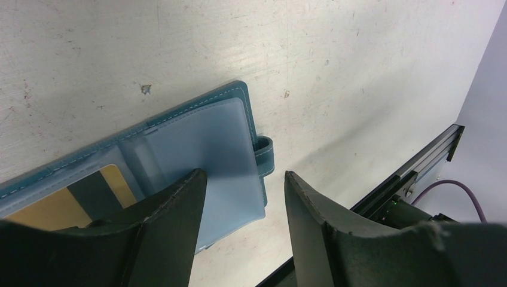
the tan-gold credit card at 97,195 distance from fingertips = 7.3 centimeters
